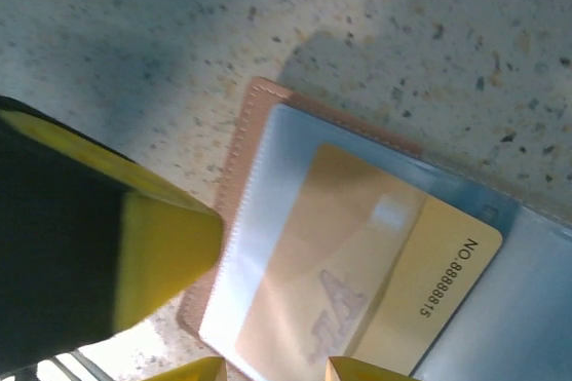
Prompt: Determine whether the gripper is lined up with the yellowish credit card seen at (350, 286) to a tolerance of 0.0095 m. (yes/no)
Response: No

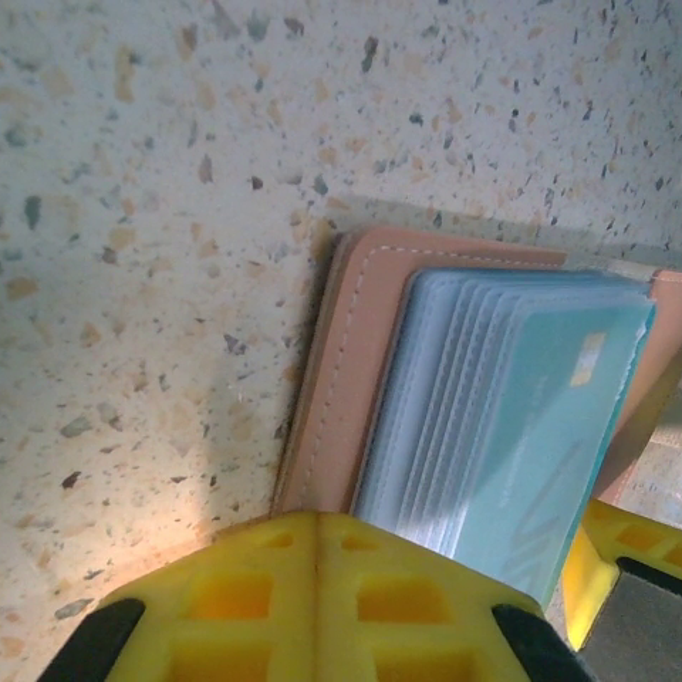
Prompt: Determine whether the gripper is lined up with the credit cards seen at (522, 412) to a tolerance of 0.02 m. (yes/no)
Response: No

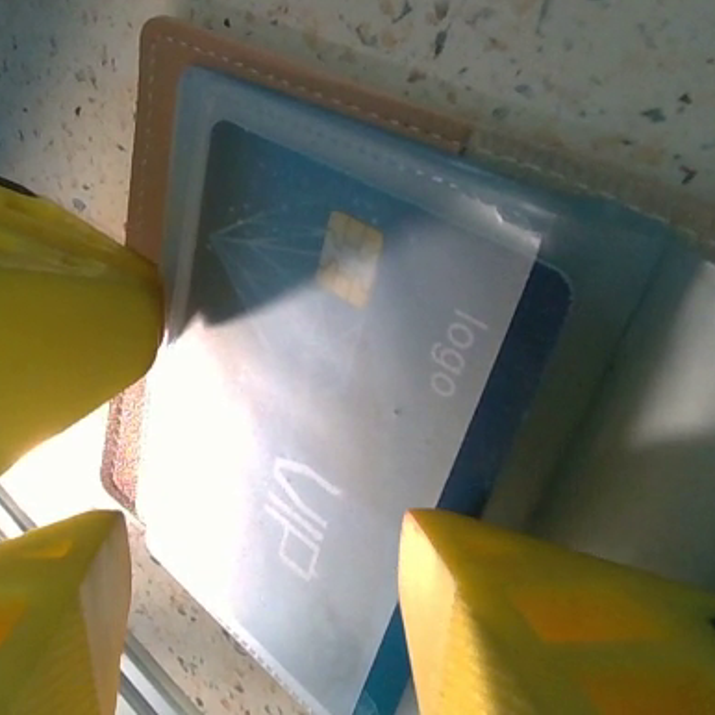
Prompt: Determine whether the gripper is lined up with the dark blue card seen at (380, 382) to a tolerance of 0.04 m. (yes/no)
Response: Yes

